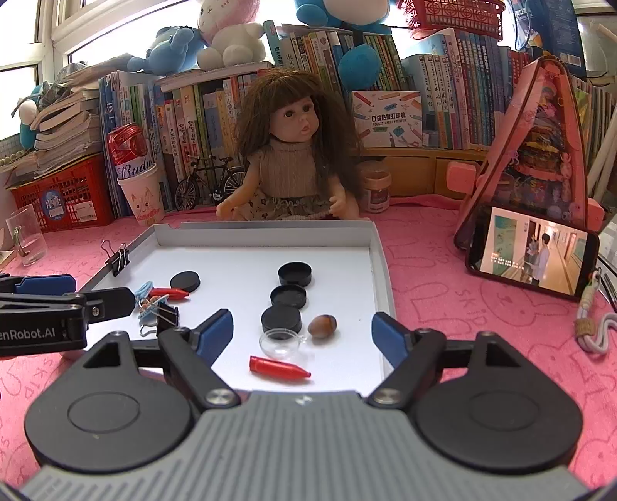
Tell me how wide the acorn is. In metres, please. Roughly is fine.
0.02 m
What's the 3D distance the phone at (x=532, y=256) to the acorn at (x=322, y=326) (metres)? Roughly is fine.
0.24 m
